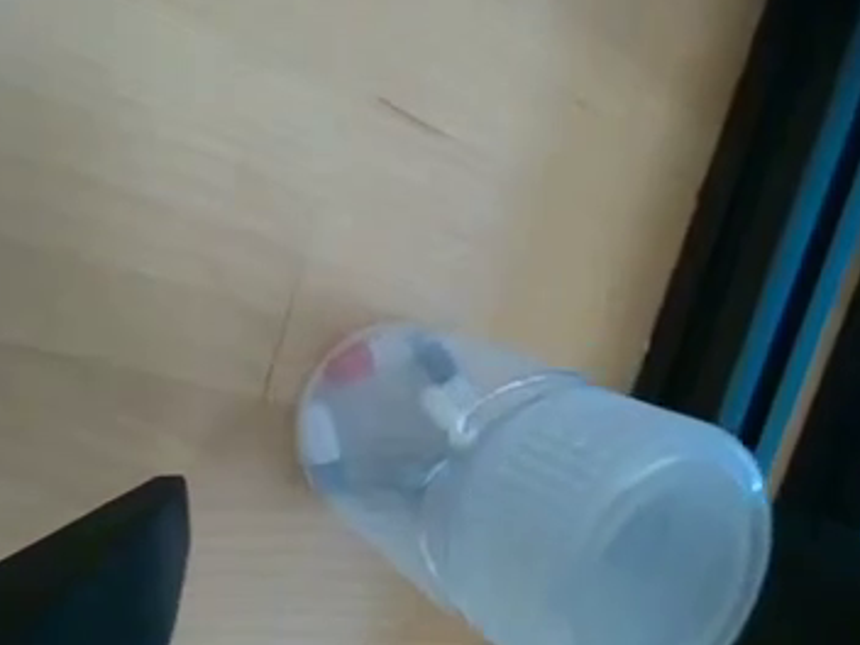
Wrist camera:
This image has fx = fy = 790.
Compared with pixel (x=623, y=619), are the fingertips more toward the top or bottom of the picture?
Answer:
Top.
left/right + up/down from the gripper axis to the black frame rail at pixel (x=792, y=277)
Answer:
Right: 6.7 cm / up: 2.5 cm.
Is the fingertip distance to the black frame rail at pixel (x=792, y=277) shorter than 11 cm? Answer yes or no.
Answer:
Yes.
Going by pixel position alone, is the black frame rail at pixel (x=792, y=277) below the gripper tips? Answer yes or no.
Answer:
No.
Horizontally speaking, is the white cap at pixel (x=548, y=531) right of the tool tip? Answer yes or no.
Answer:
Yes.
